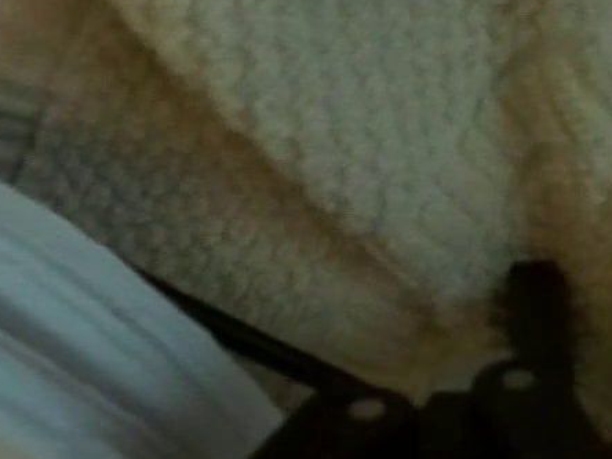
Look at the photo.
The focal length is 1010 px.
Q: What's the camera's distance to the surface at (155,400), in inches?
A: 5.3 inches.
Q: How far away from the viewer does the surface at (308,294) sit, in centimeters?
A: 16.5 centimeters.
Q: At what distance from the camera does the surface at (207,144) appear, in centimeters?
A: 15.5 centimeters.
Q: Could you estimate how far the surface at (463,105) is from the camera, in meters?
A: 0.145 meters.
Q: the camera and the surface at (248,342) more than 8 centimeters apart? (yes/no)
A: Yes.
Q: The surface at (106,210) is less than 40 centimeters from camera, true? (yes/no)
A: Yes.
